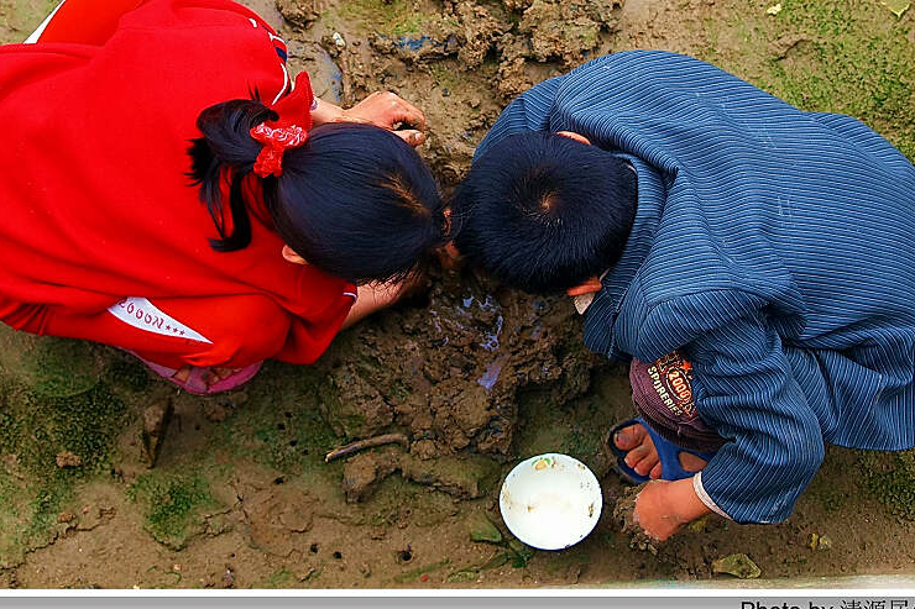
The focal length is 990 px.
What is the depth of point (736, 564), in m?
2.453
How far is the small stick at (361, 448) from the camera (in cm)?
251.4
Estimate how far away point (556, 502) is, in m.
2.453
